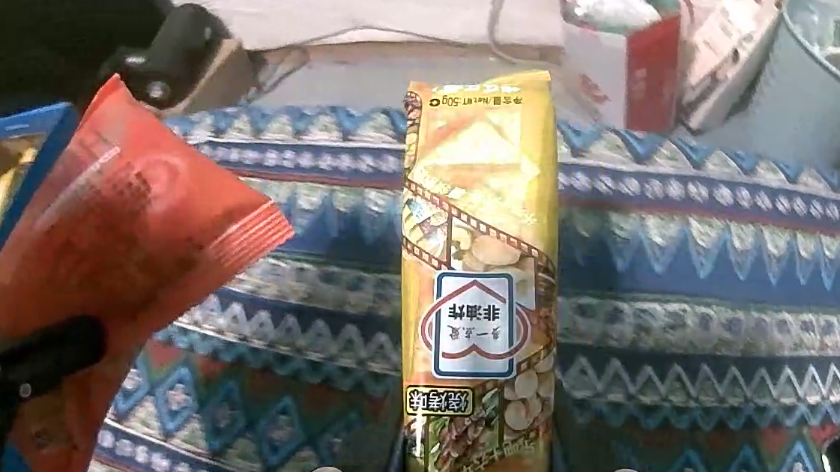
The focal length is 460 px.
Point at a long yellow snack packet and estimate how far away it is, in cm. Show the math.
Pixel: (478, 204)
Opposite edges: (405, 418), (550, 419)
Size in pixels = sqrt((550 - 405)^2 + (419 - 418)^2) = 145 px
Real size ≈ 3.1 cm
Depth = focal length * real size / size in pixels = 460 * 3.1 / 145 = 9.8 cm
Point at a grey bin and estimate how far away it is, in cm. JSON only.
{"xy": [802, 116], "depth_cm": 55.5}
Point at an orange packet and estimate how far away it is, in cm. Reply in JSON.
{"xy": [132, 228], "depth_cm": 11.4}
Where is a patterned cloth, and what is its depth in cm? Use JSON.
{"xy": [744, 309], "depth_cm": 23.6}
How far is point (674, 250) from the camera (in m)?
0.248
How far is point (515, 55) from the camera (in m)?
0.823
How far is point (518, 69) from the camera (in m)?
0.820
